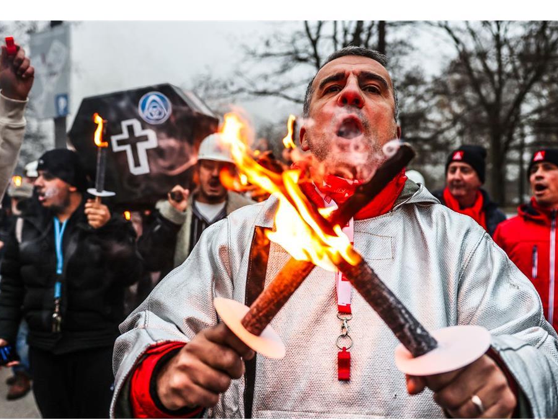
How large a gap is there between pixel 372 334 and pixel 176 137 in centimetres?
333

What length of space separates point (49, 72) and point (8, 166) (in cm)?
239

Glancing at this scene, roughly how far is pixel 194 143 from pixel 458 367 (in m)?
3.80

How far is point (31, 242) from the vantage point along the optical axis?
310 centimetres

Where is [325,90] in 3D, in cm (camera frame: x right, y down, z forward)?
(16, -42, 172)

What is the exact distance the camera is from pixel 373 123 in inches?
64.1

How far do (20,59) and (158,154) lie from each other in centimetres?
197

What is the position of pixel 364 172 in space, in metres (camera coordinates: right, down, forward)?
(0.28, -0.12, 1.59)

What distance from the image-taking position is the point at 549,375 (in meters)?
1.21

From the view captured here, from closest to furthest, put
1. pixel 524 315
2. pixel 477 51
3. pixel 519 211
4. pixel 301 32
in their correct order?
pixel 524 315 < pixel 519 211 < pixel 301 32 < pixel 477 51

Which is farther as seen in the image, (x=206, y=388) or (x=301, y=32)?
(x=301, y=32)

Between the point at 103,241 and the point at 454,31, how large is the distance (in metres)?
4.40

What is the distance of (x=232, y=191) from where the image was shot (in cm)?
371

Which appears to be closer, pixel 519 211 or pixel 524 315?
pixel 524 315

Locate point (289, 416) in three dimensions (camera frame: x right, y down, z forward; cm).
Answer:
(3, 66, 153)

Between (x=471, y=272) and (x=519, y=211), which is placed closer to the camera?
(x=471, y=272)

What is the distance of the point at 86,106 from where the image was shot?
4.64 meters

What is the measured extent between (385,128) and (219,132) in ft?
9.52

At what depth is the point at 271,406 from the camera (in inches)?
60.3

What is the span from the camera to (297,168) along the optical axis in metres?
1.59

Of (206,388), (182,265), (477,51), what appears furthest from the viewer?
(477,51)

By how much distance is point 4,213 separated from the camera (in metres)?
5.61

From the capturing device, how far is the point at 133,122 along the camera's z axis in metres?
4.43
